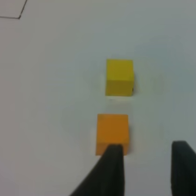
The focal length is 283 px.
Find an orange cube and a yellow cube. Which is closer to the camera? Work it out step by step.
Orange cube: at (112, 130), depth ≈ 35.5 cm
Yellow cube: at (120, 76), depth ≈ 40.6 cm
Compare the depths: 35.5 < 40.6
Answer: orange cube
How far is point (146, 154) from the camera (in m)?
0.380
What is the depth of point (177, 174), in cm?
10.4
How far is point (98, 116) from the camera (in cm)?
36.4
